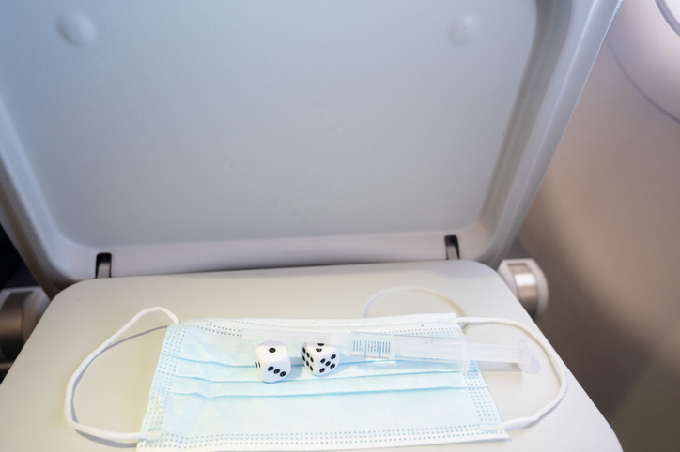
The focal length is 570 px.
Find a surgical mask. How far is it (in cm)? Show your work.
Pixel: (305, 401)
Opposite edges: (69, 390), (561, 394)
Span in pixels = √((561 - 69)² + (394 - 390)²) = 492 px
Physical span ≈ 26.3 cm
Distance from the camera = focal length · physical span / span in pixels = 570 · 26.3 / 492 = 30.5 cm
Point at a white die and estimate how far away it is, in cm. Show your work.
Pixel: (272, 361)
Opposite edges: (269, 340), (276, 381)
Span in pixels = √((276 - 269)² + (381 - 340)²) = 42 px
Physical span ≈ 2.2 cm
Distance from the camera = focal length · physical span / span in pixels = 570 · 2.2 / 42 = 29.9 cm
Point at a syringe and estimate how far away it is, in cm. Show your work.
Pixel: (403, 346)
Opposite edges: (245, 332), (530, 357)
Span in pixels = √((530 - 245)² + (357 - 332)²) = 286 px
Physical span ≈ 16.7 cm
Distance from the camera = focal length · physical span / span in pixels = 570 · 16.7 / 286 = 33.3 cm
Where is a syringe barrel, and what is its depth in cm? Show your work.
Pixel: (410, 348)
Opposite edges: (349, 342), (467, 354)
Span in pixels = √((467 - 349)² + (354 - 342)²) = 119 px
Physical span ≈ 6.9 cm
Distance from the camera = focal length · physical span / span in pixels = 570 · 6.9 / 119 = 33.1 cm
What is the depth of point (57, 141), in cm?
34.4
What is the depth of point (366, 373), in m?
0.32
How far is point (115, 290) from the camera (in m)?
0.38
